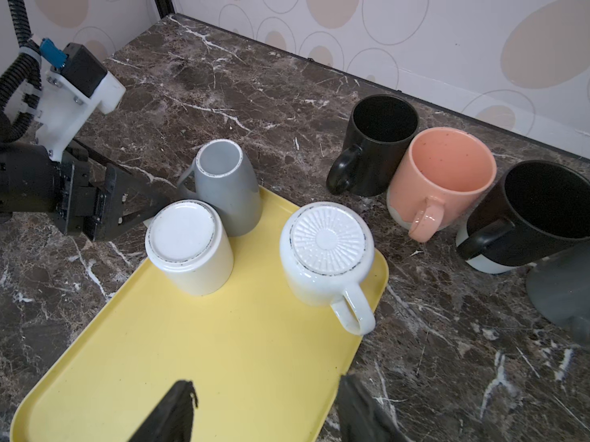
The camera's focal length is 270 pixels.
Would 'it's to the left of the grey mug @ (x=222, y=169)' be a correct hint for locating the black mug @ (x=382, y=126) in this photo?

no

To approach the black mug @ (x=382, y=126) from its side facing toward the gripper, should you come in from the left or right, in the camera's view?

left

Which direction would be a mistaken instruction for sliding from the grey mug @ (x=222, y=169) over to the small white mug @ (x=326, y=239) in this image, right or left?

left

